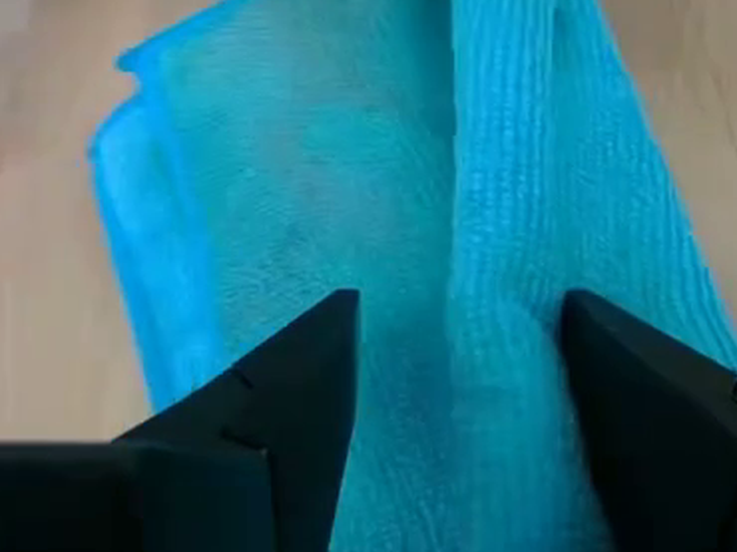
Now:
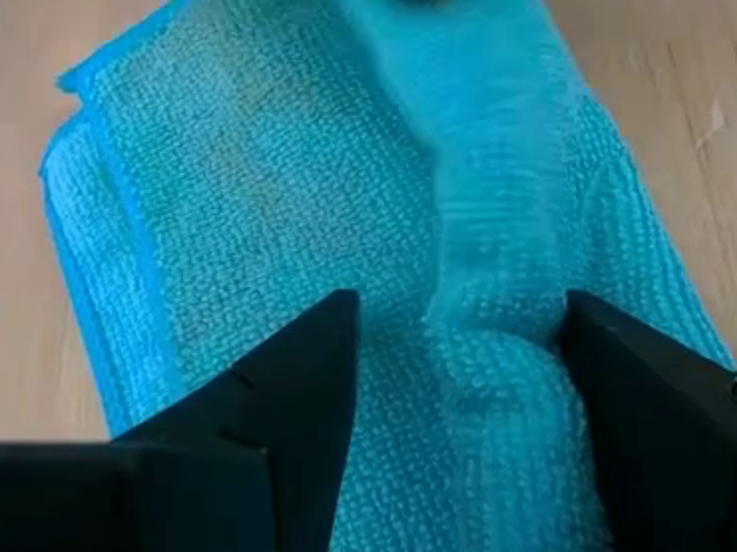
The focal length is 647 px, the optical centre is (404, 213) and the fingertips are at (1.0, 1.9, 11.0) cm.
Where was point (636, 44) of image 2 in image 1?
[683, 74]
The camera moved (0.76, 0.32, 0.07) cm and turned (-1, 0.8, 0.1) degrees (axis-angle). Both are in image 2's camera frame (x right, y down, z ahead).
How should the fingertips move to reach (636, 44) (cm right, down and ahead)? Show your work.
Match in image 1: (683, 74)
Lens distortion: small
Without the rotation = (683, 74) rotated by (1, -0.8, -0.1) degrees = (673, 63)
Shift in x = 673 - 636 = 37 px
Pixels from centre = 673 - 404 = 269 px
Depth = (focal length * move right - pixels from centre * move ahead) / shift = (647 * 0.76 - 269 * 0.07) / 37 = (491.72 - 18.83) / 37 = 472.89 / 37 = 12.8 cm
Right of the camera = (x - centre x) * depth / focal length = (636 - 404) * 12.8 / 647 = 4.6 cm
Down from the camera = (y - centre y) * depth / focal length = (44 - 213) * 12.8 / 647 = -3.3 cm
From the fingertips = (right, down, depth) - fingertips = (4.6, -3.3, 12.8) - (1.0, 1.9, 11.0) = (3.6, -5.2, 1.8) cm
If I closed now, would that point be between the fingertips? no
